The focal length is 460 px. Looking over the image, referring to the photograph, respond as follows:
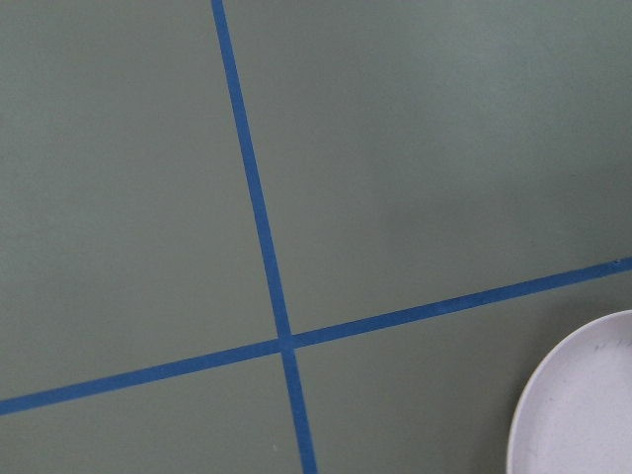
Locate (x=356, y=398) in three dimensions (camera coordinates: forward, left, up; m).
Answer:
(0.327, -0.029, -0.113)

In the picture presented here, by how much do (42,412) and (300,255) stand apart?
20.9 centimetres

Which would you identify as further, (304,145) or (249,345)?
(304,145)

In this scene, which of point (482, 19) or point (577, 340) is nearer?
point (577, 340)

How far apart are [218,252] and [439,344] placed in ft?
0.584

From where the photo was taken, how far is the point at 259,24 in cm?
39.5

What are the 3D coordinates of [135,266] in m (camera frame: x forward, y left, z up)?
(0.341, 0.134, -0.020)

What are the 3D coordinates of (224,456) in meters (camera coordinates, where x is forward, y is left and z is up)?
(0.314, 0.063, -0.149)

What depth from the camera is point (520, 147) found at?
378 millimetres

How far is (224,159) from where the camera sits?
36.4cm

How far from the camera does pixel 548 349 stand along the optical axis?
13.46 inches

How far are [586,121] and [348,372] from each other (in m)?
0.288

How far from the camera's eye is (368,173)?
1.205 feet

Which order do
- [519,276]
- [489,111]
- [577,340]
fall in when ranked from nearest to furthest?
[577,340]
[519,276]
[489,111]

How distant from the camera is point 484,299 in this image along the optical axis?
1.141ft

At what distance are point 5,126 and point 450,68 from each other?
36.7 cm

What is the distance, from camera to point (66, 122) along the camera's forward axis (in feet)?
1.200

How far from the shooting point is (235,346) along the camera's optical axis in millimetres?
332

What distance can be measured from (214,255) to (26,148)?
0.567 ft

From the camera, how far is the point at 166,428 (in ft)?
1.039

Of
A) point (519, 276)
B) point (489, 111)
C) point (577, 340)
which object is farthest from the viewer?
point (489, 111)

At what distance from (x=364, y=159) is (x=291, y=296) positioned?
12.5 centimetres

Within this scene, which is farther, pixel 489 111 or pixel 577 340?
pixel 489 111
